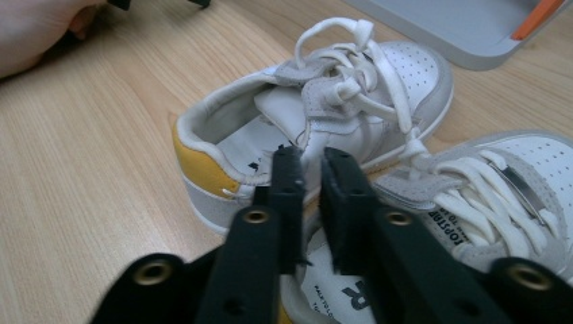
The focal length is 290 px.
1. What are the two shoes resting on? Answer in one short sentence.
The shoes are resting on a light wood-grain surface.
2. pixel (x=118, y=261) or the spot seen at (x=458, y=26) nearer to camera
pixel (x=118, y=261)
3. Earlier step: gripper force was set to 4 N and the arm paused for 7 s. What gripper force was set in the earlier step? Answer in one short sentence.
The gripper force was set to 4 N.
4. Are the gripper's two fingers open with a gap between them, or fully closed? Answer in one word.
Open
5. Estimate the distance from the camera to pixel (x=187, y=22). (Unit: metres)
0.26 metres
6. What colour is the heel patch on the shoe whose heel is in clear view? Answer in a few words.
Yellow
